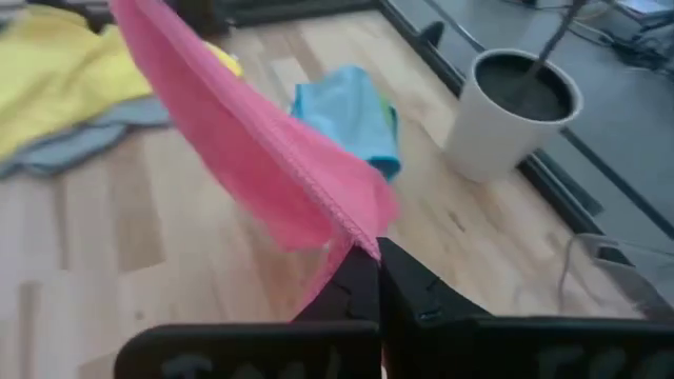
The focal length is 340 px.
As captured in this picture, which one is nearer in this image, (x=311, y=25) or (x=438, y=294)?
(x=438, y=294)

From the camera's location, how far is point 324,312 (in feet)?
0.20

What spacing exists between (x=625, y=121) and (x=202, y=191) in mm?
2703

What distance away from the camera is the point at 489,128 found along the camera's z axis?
0.40 meters

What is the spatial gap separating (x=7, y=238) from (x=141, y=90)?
233mm

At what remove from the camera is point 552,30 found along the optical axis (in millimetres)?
2537

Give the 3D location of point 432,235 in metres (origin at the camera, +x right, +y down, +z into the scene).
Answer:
(0.119, 0.056, 0.430)

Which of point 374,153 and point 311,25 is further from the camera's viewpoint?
point 311,25

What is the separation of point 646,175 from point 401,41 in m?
2.06

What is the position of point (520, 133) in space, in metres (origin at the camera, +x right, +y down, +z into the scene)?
(0.207, -0.065, 0.385)

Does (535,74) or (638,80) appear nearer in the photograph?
(535,74)

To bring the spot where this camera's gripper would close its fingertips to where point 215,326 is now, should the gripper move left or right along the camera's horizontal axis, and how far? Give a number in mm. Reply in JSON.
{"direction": "left", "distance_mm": 23}

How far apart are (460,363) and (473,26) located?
2828mm

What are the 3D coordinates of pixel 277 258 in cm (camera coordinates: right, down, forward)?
(-6.9, 7.7, 38.9)

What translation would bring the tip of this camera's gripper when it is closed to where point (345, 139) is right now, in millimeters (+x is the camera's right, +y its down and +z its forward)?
(0, -84, 326)

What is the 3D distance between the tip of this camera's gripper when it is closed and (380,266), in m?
0.03

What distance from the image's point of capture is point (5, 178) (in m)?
0.40

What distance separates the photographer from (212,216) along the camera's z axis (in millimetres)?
409

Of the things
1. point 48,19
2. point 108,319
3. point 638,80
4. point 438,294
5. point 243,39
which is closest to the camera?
point 438,294

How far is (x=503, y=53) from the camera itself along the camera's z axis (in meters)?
0.43

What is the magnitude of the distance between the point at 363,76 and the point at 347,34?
0.22m

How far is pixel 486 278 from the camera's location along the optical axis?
15.97 inches

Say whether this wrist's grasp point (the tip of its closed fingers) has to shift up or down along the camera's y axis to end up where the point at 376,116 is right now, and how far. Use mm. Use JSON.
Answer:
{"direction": "up", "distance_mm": 118}

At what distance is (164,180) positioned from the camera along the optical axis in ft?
1.40

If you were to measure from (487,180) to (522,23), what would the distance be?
2673mm

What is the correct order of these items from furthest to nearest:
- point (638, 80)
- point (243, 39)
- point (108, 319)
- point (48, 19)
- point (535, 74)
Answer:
point (638, 80), point (243, 39), point (48, 19), point (535, 74), point (108, 319)

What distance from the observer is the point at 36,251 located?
36.0 cm
